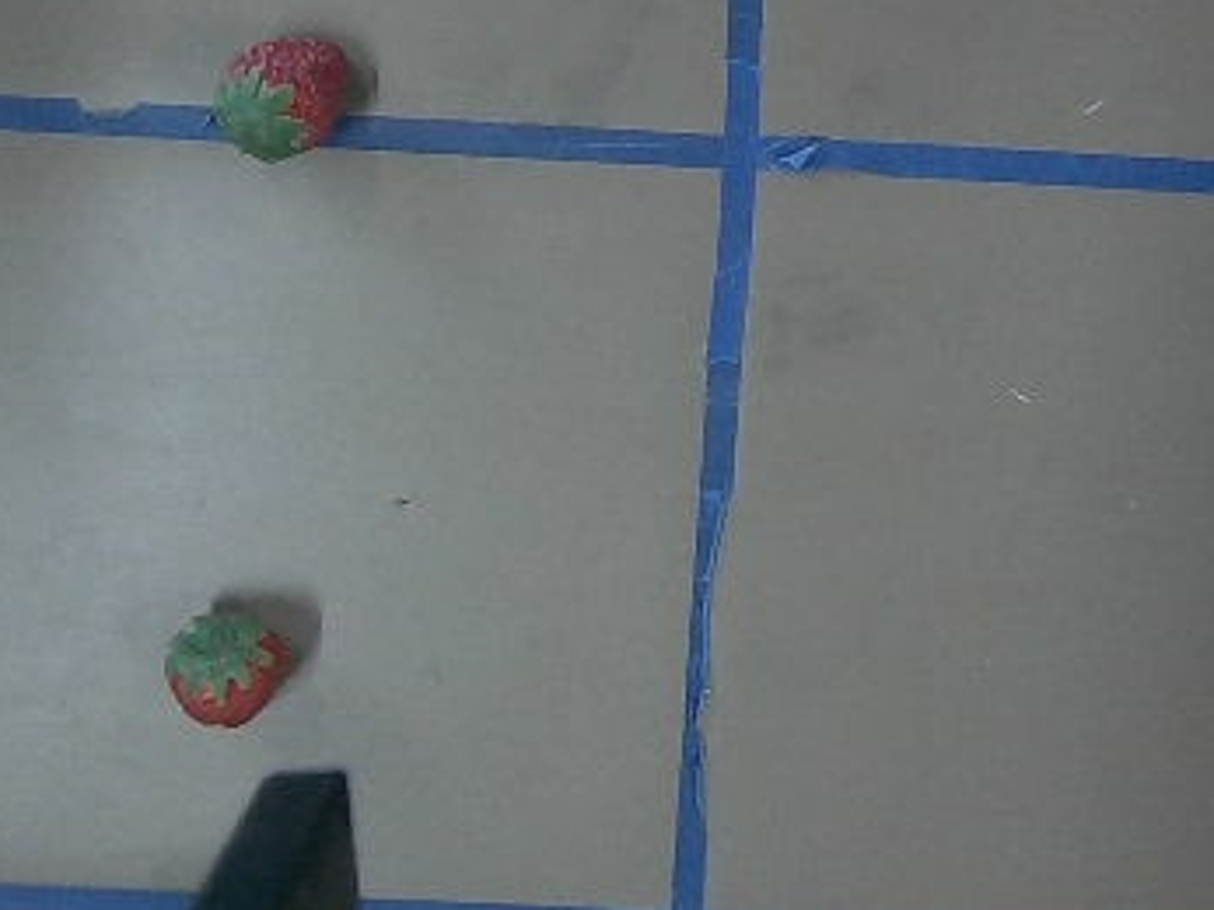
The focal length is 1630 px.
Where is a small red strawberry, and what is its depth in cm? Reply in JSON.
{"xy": [278, 103], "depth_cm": 43.5}
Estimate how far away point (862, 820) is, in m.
0.494
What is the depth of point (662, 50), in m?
0.467
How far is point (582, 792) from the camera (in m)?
0.490
